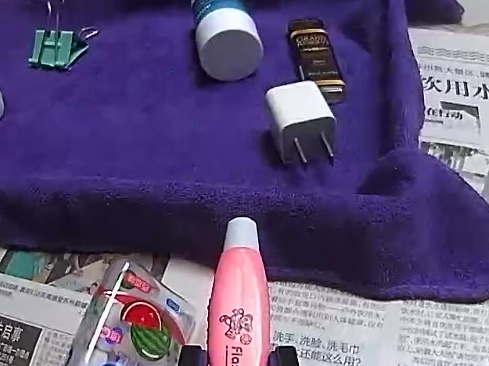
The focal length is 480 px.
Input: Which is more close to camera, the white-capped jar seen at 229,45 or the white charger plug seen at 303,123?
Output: white charger plug
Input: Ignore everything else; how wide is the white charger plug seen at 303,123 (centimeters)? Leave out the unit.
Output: 2.8
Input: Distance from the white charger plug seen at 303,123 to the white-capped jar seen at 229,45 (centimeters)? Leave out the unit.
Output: 7.7
